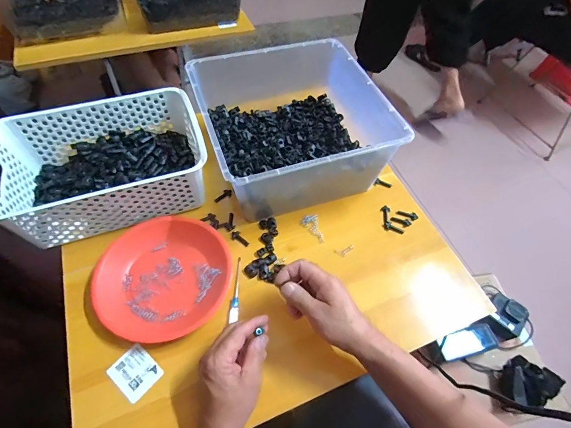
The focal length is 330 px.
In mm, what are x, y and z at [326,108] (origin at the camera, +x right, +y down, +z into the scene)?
(85, -220, 698)

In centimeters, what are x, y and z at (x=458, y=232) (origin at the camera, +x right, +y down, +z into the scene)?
(86.2, 9.3, 165.0)

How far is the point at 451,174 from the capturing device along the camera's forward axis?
1.527m

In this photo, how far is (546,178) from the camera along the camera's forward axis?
1285 mm

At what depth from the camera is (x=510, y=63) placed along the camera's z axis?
1.645m

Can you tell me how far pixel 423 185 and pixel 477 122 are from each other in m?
0.386

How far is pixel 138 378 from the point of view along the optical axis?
1.432 feet

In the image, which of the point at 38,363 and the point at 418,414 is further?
the point at 38,363

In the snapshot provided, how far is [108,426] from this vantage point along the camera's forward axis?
1.325ft

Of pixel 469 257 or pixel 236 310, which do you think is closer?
pixel 236 310

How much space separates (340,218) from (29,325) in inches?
24.55

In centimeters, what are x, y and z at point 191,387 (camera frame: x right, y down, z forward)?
(-12.3, 22.6, 43.3)

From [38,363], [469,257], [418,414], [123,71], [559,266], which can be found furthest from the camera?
[469,257]

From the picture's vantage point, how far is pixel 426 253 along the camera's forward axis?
1.836 feet

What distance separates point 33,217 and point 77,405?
254 millimetres

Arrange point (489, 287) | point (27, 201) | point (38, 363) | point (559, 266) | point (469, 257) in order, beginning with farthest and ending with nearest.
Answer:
1. point (469, 257)
2. point (559, 266)
3. point (489, 287)
4. point (38, 363)
5. point (27, 201)

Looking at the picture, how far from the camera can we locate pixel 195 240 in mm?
541

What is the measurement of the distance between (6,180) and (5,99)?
1104 mm

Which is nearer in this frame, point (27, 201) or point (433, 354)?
point (27, 201)

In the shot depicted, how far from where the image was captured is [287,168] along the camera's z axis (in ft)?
1.525

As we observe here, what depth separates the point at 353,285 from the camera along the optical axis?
0.538m

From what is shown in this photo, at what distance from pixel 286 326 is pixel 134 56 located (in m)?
1.159

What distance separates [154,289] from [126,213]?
131mm
